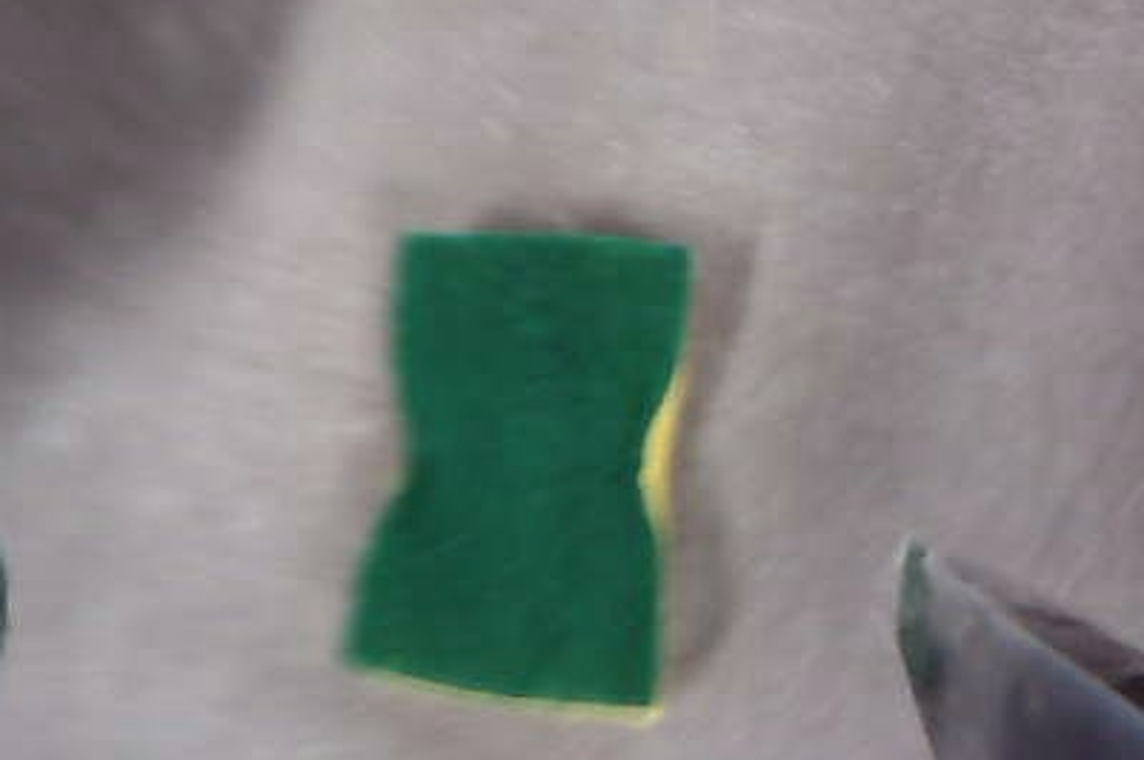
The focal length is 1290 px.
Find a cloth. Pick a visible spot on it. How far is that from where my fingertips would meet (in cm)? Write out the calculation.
Where the fingertips would meet: at (456, 573), depth ≈ 13.4 cm
Cloth: at (521, 470), depth ≈ 27.3 cm
Forward = object depth - fingertip depth = 27.3 - 13.4 = 13.9 cm
Right of the fingertips ≈ 1.4 cm
Down from the fingertips ≈ 0.5 cm
Distance = sqrt(forward^2 + right^2 + down^2) = sqrt(13.9^2 + 1.4^2 + 0.5^2) = 14.0 cm
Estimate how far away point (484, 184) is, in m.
0.33
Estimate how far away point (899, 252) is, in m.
0.30
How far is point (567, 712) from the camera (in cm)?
29.0
